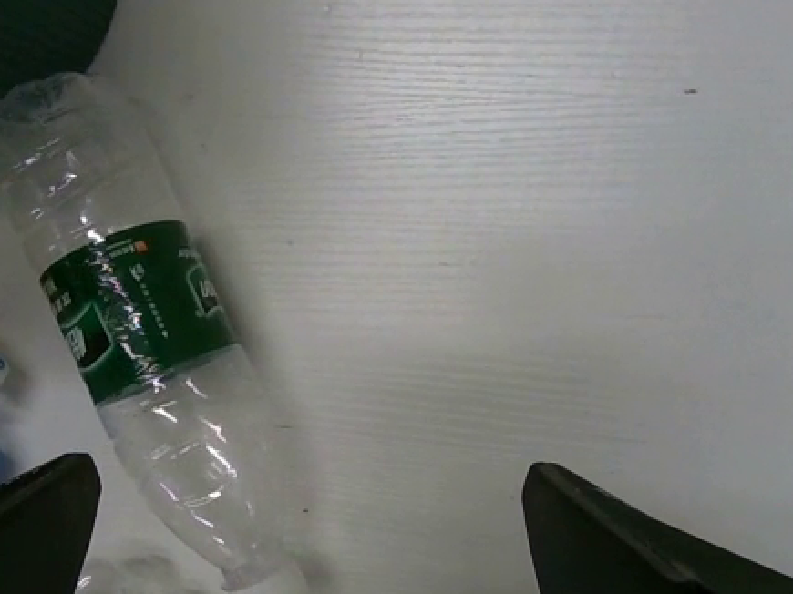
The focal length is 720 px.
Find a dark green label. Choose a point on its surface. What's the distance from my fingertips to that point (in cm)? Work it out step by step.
Where the fingertips would meet: at (309, 476), depth ≈ 14.9 cm
Dark green label: at (133, 303), depth ≈ 26.6 cm
Forward = object depth - fingertip depth = 26.6 - 14.9 = 11.7 cm
Right of the fingertips ≈ -7.0 cm
Down from the fingertips ≈ -5.2 cm
Straight-line distance = √(forward² + right² + down²) = √(11.7² + (-7.0)² + (-5.2)²) = 14.6 cm
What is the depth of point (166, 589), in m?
0.330
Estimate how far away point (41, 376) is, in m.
0.347
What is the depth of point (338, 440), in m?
0.314
